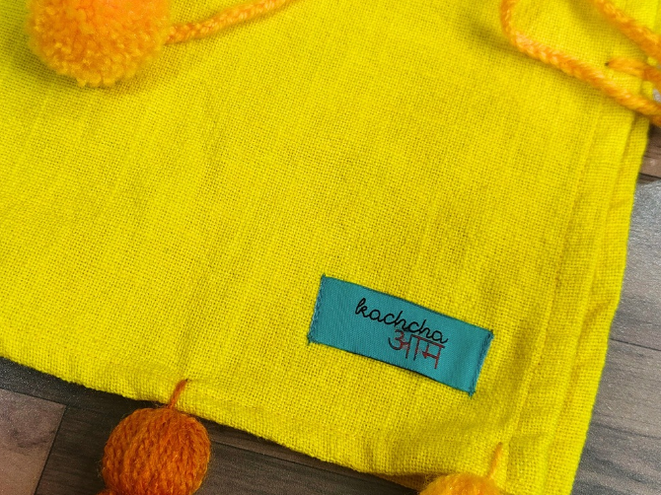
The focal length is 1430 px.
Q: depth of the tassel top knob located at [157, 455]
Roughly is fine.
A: around 41 centimetres
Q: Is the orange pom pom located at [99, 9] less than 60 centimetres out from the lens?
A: yes
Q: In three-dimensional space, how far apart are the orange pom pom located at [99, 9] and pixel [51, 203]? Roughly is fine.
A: around 6 centimetres
